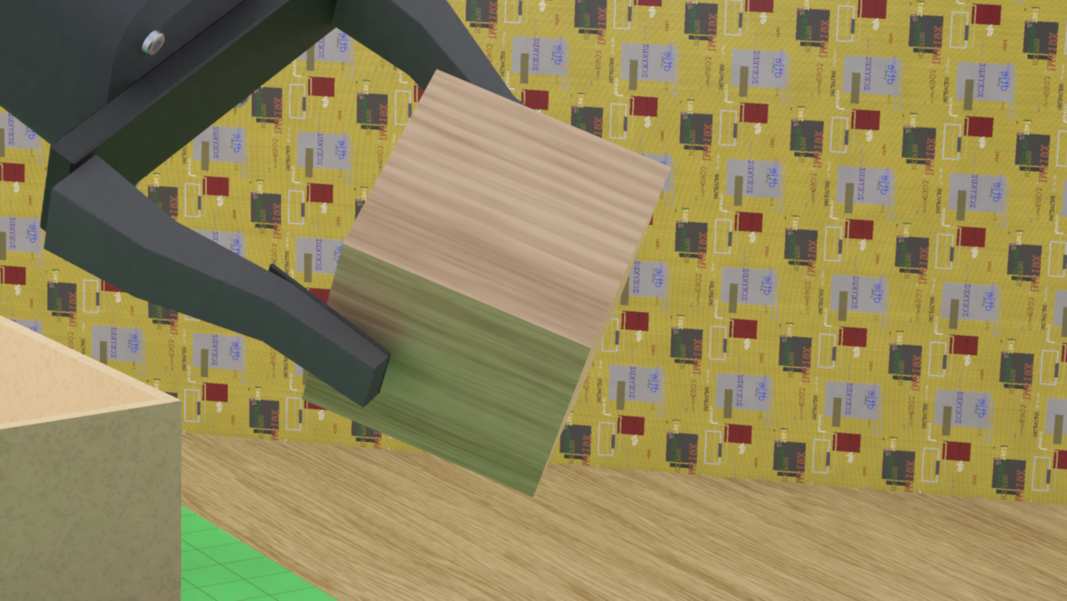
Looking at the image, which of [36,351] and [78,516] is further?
[36,351]

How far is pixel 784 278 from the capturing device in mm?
4423

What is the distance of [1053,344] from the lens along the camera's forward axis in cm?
437.2

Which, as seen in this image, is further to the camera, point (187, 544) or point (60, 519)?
point (187, 544)

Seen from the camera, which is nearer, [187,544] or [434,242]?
[434,242]

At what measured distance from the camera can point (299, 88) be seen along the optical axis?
14.734ft

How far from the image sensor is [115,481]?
1.027 metres

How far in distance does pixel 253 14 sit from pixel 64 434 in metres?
0.475

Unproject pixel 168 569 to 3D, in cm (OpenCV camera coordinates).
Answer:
(-13.3, 9.8, 104.8)

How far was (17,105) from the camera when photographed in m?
0.568

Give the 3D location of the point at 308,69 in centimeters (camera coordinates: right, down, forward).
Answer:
(-35.0, -36.0, 448.2)

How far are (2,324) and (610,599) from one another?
285.5cm

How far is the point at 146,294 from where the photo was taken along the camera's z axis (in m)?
0.534

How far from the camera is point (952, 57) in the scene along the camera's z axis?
430.0 centimetres

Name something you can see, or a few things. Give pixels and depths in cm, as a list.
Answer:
- block (488, 277): 51.6 cm

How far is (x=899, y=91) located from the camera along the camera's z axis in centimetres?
432.6

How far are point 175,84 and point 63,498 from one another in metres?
0.494

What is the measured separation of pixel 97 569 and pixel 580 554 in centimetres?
311.8
